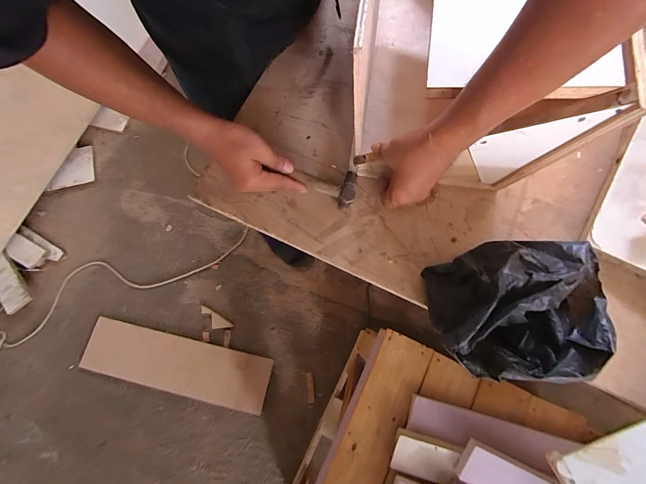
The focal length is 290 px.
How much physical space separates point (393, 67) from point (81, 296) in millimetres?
1377

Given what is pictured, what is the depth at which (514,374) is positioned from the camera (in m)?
0.348

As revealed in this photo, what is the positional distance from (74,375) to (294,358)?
81.7 cm

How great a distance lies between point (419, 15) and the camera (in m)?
0.531

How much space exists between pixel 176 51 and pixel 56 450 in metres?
1.386

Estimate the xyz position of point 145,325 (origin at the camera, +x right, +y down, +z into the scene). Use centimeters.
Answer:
(-69.2, 32.6, 112.3)

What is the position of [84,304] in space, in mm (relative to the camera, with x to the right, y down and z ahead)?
(-954, 250, 1154)

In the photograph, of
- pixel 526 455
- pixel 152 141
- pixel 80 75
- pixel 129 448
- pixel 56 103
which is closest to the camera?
pixel 80 75

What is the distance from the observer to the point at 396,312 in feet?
3.672

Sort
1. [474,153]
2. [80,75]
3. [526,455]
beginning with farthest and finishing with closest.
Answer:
[526,455], [474,153], [80,75]

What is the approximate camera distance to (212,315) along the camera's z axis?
111.7 cm

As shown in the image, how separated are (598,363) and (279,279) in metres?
0.997

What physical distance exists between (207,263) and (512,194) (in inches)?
42.77

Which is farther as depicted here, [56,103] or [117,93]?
[56,103]

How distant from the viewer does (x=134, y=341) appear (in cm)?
107.8

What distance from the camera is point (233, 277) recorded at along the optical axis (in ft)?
3.844

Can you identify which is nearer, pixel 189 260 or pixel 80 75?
pixel 80 75

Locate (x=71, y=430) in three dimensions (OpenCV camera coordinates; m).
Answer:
(-0.907, 0.683, 1.042)

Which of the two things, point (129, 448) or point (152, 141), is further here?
point (152, 141)

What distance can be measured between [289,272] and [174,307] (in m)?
0.467

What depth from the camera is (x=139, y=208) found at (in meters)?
1.243

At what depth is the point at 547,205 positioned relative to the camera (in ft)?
1.477

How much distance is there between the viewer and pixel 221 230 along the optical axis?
4.050 ft
